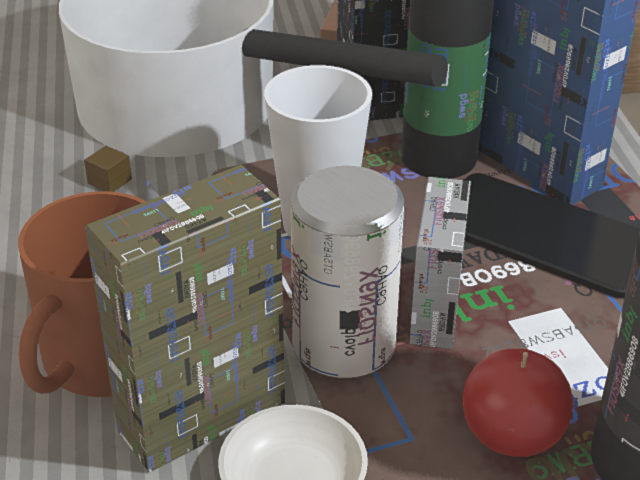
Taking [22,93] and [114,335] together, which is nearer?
[114,335]

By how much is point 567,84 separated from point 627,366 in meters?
0.272

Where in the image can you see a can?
[345,270]

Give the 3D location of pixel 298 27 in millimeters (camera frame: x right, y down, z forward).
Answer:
(-20, -200, 1070)

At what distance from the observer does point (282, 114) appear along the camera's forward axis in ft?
2.445

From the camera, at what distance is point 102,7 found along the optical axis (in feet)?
3.175

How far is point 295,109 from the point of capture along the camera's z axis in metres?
0.805

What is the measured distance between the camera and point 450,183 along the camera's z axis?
0.734 metres

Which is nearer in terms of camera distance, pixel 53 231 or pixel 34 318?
pixel 34 318

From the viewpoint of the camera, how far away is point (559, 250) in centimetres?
80.0

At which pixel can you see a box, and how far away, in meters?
(439, 262), 0.690 meters

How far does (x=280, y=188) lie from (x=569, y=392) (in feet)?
0.854

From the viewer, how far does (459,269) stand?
2.268 feet

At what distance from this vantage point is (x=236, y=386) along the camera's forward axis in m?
0.660

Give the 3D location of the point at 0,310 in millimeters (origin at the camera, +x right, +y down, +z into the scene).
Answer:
(-214, 47, 762)

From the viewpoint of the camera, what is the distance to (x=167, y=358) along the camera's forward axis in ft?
2.009

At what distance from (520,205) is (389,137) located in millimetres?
137

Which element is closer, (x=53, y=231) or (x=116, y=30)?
(x=53, y=231)

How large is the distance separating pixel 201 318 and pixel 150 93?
0.303 meters
